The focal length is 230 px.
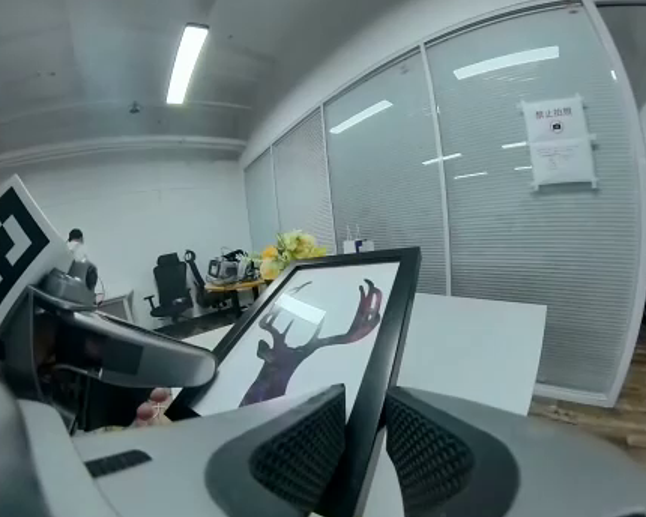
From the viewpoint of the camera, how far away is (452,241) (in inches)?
49.83

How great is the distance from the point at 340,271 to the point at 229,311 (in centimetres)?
386.3

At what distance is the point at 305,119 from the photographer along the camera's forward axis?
2390mm

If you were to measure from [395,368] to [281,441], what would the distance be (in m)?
0.074

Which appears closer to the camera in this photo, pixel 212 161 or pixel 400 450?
pixel 400 450

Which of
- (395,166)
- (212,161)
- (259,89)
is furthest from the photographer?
(212,161)

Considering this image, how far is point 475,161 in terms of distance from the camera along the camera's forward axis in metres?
1.088

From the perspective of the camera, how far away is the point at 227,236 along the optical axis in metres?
3.997

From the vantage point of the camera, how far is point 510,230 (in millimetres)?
982

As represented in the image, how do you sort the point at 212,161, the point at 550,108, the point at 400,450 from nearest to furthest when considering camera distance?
the point at 400,450 < the point at 550,108 < the point at 212,161

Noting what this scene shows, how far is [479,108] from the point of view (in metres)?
1.006

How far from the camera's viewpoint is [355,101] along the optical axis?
5.840 feet

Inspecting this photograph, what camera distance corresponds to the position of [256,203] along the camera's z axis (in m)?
3.761

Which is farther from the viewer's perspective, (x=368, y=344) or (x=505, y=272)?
(x=505, y=272)

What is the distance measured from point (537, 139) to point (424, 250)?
956 millimetres

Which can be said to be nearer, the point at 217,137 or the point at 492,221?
the point at 492,221

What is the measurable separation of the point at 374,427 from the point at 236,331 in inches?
5.14

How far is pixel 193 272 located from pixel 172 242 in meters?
0.743

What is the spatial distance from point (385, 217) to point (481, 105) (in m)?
0.995

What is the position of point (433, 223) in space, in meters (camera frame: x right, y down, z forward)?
(0.712, -0.244, 1.363)

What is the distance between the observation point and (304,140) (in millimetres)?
2449

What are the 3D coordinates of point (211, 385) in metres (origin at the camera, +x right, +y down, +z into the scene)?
(-0.082, 0.086, 0.141)

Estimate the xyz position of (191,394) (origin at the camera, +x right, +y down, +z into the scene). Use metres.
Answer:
(-0.095, 0.091, 0.135)
